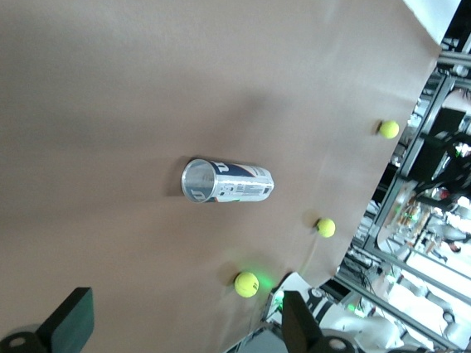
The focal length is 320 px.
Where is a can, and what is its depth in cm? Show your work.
Pixel: (208, 181)
Edge pixels: (227, 162), (227, 201)
Span in the image = 201 - 162 = 39 px
Physical span ≈ 7.2 cm
Distance from the camera = focal length × physical span / span in the image = 320 × 7.2 / 39 = 59.1 cm
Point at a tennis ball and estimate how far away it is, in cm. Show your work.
Pixel: (247, 282)
Edge pixels: (246, 272), (246, 297)
Span in the image = 297 - 272 = 25 px
Physical span ≈ 6.6 cm
Distance from the camera = focal length × physical span / span in the image = 320 × 6.6 / 25 = 84.5 cm
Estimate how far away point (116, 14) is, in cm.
37.7
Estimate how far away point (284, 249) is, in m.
1.073
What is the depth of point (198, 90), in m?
0.517
